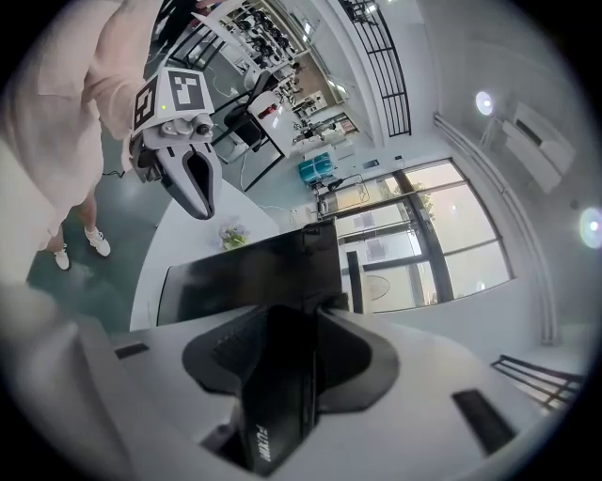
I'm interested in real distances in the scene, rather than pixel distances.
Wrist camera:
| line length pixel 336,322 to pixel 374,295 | 3.3 m |
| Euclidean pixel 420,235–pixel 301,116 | 7.2 m |
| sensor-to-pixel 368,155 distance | 3.8 m |
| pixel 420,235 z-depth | 2.5 m |
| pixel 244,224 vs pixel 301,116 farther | Pixel 301,116 |
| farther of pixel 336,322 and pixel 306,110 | Pixel 306,110 |
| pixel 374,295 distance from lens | 2.6 m |
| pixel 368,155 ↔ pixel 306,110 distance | 4.4 m |
